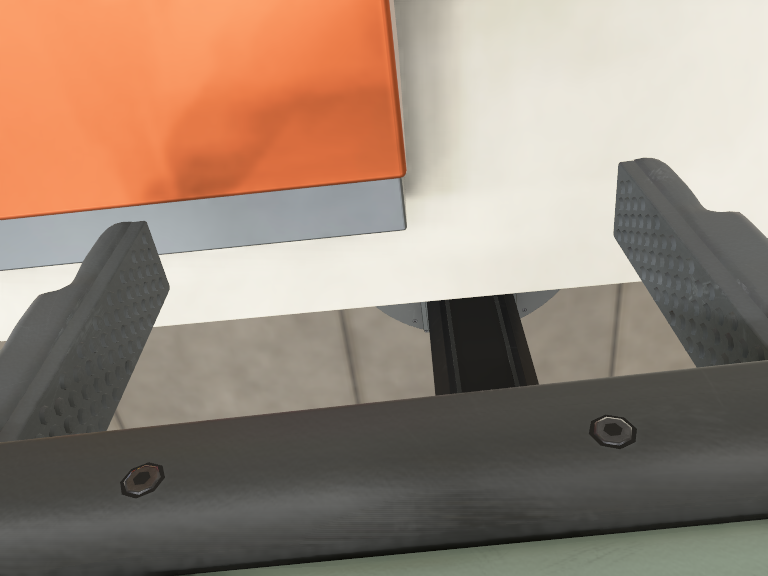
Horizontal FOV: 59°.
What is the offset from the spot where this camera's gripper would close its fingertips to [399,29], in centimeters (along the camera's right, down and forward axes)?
(0.8, -11.5, 17.6)

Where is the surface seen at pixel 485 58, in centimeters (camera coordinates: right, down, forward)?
(5.2, -11.8, 34.7)

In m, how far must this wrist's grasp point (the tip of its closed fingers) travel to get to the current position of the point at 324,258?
0.252

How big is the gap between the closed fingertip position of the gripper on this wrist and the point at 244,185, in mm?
39

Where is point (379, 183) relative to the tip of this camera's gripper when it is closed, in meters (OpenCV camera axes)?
(-0.002, -0.038, 0.179)

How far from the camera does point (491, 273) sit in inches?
16.50

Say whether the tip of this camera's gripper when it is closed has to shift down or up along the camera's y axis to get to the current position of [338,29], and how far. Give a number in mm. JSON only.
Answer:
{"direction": "up", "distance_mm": 44}

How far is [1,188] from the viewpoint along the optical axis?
17.4 cm

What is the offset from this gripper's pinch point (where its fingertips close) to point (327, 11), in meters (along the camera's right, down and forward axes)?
(-0.012, -0.047, -0.013)

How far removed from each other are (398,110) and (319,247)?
0.250m

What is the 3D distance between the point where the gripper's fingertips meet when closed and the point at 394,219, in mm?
191

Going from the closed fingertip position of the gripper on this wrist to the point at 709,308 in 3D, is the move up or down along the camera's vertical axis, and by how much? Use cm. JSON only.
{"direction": "down", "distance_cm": 1.8}

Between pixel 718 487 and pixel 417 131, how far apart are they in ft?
1.059

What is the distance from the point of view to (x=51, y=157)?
16.9 centimetres

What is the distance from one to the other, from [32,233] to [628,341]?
139.1 cm

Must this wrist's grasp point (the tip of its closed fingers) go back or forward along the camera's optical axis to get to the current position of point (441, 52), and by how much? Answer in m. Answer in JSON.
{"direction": "forward", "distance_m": 0.182}

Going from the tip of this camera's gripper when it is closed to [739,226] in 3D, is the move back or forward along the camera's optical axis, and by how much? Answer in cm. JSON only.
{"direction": "back", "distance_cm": 4.0}

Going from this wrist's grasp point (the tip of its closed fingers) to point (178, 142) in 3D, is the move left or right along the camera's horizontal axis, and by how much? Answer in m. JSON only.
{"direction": "left", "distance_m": 0.051}

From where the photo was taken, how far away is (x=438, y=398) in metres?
0.078

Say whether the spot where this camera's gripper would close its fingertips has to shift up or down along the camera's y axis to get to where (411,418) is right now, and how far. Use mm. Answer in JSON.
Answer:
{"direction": "down", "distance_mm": 29}
